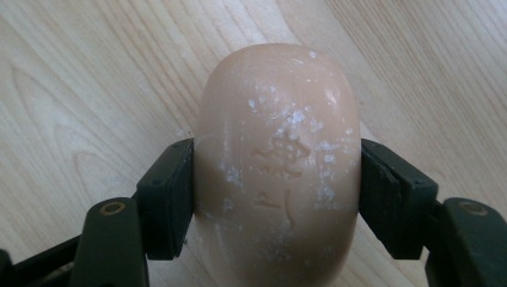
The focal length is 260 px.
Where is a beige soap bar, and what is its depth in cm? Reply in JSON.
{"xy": [276, 153], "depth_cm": 7.3}
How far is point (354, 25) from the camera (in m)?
0.116
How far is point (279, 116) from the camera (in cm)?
7.3
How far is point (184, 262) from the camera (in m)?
0.122
